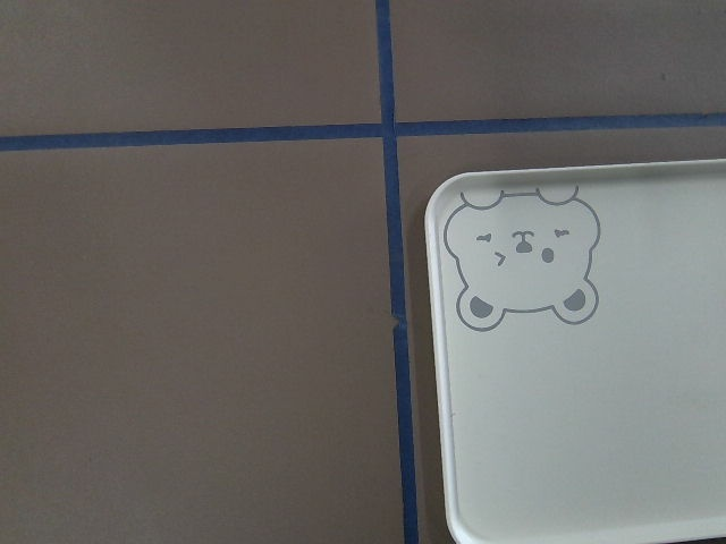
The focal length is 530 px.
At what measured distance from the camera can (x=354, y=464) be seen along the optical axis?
14.39 inches

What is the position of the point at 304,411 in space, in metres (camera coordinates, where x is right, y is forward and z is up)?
(-0.041, 0.365, -0.095)

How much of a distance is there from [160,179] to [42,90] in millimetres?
102

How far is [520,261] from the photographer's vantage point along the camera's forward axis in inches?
14.77

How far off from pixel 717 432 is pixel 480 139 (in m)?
0.27

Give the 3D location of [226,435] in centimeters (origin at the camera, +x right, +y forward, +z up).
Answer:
(-9.4, 36.2, -11.0)

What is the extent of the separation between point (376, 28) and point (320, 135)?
87mm

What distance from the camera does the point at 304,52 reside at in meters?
0.37

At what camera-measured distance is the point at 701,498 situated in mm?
377

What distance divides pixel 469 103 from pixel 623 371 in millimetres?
221

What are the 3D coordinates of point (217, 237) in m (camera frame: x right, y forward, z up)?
(-0.101, 0.366, 0.026)

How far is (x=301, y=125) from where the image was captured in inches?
14.64

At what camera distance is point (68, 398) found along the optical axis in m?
0.36

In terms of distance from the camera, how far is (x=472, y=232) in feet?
1.23

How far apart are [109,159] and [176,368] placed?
5.98 inches

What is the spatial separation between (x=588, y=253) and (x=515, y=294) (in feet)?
0.20

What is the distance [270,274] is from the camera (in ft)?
1.21

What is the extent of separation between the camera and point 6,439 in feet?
1.16
